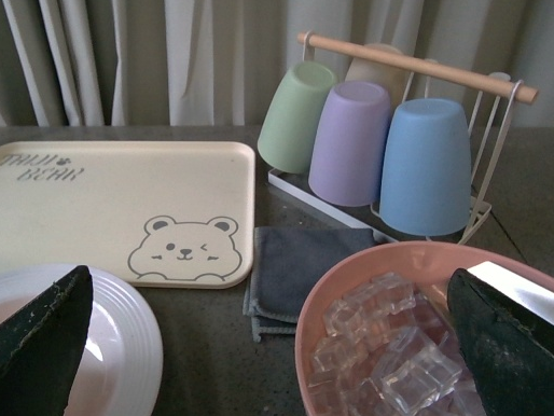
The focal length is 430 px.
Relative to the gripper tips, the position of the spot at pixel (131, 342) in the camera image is lower.
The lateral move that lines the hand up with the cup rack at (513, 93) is 9 inches to the right.
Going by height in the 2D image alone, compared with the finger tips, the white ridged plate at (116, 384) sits lower.
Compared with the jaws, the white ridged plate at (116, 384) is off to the left.
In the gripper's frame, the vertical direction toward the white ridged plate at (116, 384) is down.
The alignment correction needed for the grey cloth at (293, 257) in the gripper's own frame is 2 inches to the right and 8 inches down.
